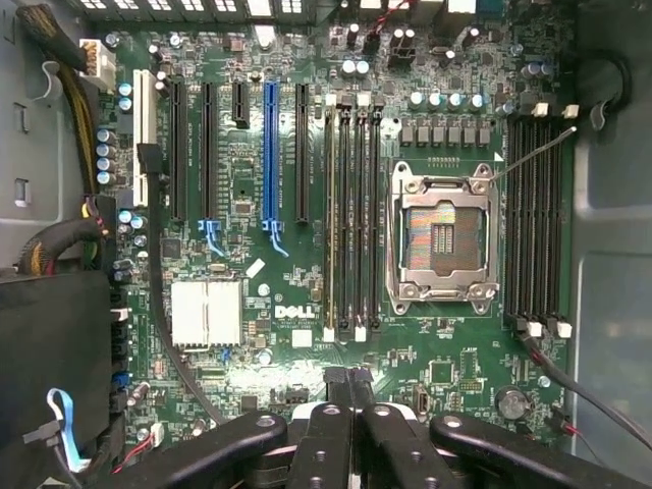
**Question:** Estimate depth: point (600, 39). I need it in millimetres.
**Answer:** The distance from the camera to point (600, 39) is 251 millimetres.

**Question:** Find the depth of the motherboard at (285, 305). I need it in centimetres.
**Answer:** The camera sees the motherboard at (285, 305) at a depth of 27.1 centimetres.

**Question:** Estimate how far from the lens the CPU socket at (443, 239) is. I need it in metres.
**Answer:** The depth of the CPU socket at (443, 239) is 0.270 metres.

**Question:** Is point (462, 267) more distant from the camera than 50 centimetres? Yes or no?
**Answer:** No.

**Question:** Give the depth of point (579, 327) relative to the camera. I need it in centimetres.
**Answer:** The z-distance from the camera to point (579, 327) is 27.1 centimetres.

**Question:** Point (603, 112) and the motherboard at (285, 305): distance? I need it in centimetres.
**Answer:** Point (603, 112) and the motherboard at (285, 305) are 23.7 centimetres apart.

